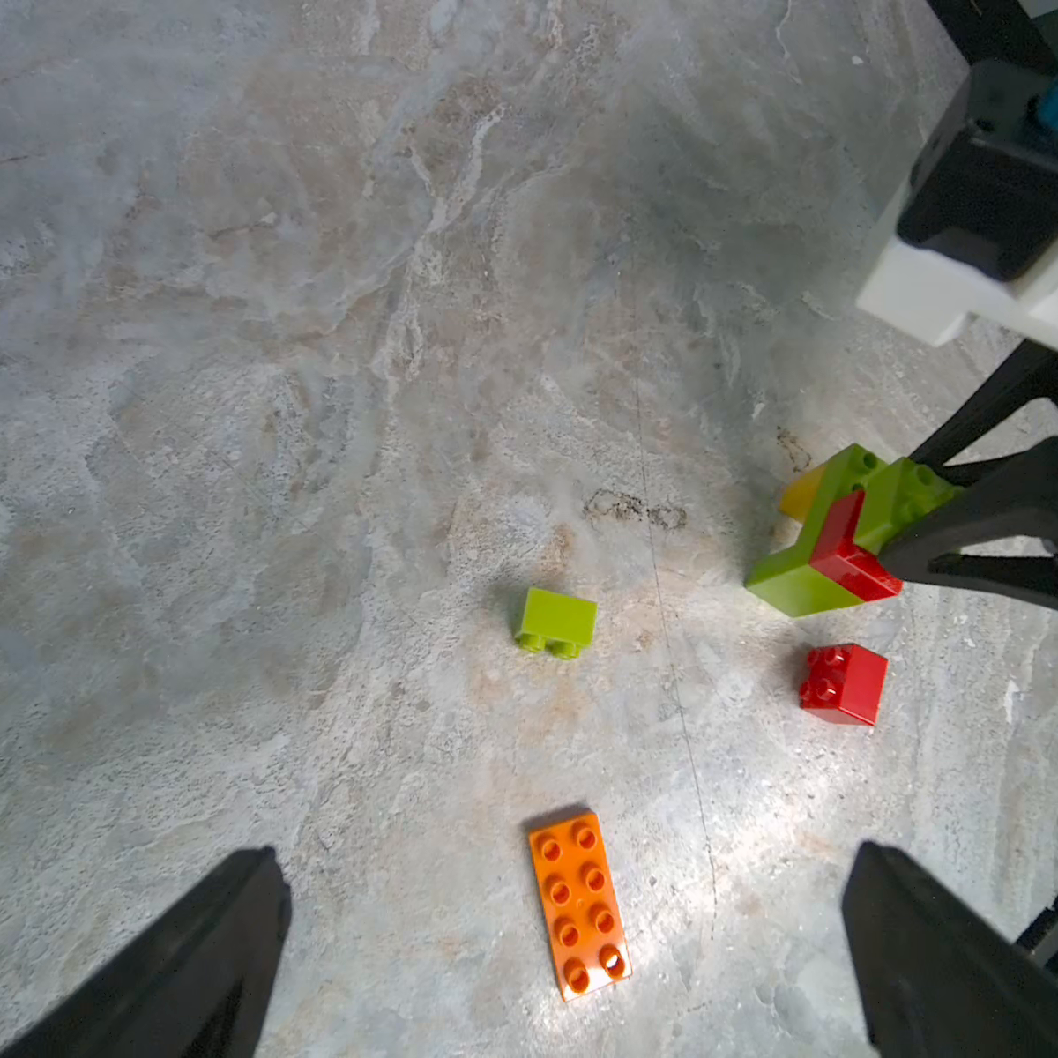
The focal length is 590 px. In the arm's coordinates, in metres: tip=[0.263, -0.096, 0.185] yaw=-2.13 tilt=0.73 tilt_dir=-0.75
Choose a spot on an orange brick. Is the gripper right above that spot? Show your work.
Orange brick: at (569, 853)
Spot straight below the gripper: (495, 762)
Error right in the picture ≈ 0.033 m
Error up in the picture ≈ -0.035 m
Picture right, in the arm's axes = (cos(yaw), sin(yaw)) = (cos(-2.13), sin(-2.13)) = (-0.531, -0.848)
Picture up, in the arm's axes = (-sin(yaw), cos(yaw)) = (0.848, -0.531)
Move = error right · picture right + error up · picture up = 0.033 · (-0.531, -0.848) + (-0.035) · (0.848, -0.531) = (-0.047, -0.009) m
Target = tip + move = (0.263, -0.096) + (-0.047, -0.009) = (0.216, -0.105) m
Length of the move = √((-0.047)² + (-0.009)²) = 0.048 m
Lined up (within 0.02 m)? 0.048 ≥ 0.02, so no
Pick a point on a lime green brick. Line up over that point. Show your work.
Lime green brick: at (557, 622)
Spot straight below the gripper: (495, 762)
Error right in the picture ≈ 0.024 m
Error up in the picture ≈ 0.056 m
Picture right, in the arm's axes = (cos(yaw), sin(yaw)) = (cos(-2.13), sin(-2.13)) = (-0.531, -0.848)
Picture up, in the arm's axes = (-sin(yaw), cos(yaw)) = (0.848, -0.531)
Move = error right · picture right + error up · picture up = 0.024 · (-0.531, -0.848) + 0.056 · (0.848, -0.531) = (0.035, -0.050) m
Target = tip + move = (0.263, -0.096) + (0.035, -0.050) = (0.298, -0.146) m
Length of the move = √(0.035² + (-0.050)²) = 0.061 m
Already lined up (within 0.02 m)? 0.061 ≥ 0.02, so no
